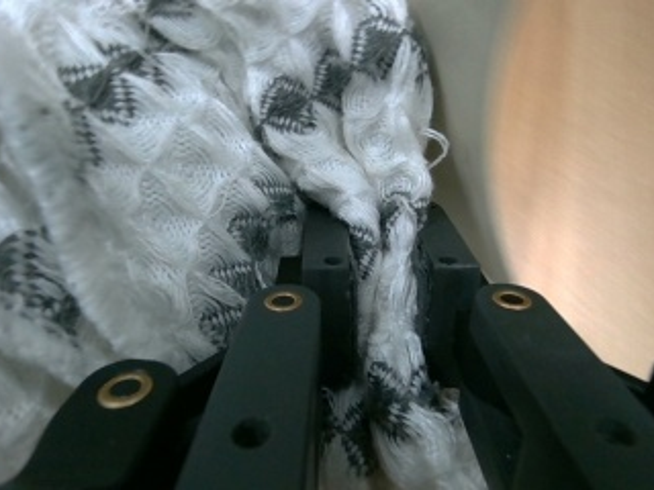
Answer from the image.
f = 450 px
how far between the spot at pixel (383, 378) and the white knitted cloth located at (164, 184)
In centimeters, please. Round it. Digits only.
6

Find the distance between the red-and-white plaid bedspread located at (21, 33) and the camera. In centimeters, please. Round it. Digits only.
No red-and-white plaid bedspread in this image

